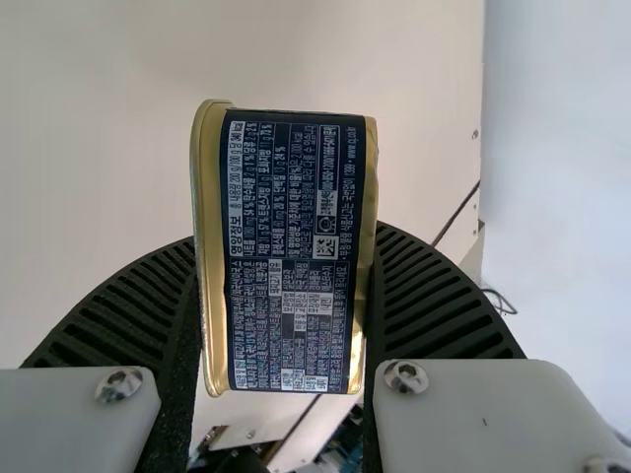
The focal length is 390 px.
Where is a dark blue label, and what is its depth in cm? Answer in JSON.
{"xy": [292, 168], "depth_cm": 9.9}
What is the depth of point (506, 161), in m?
0.68
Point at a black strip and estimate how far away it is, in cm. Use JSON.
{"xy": [450, 222], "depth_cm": 71.7}
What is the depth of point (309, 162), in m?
0.10
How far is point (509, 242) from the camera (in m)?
0.92
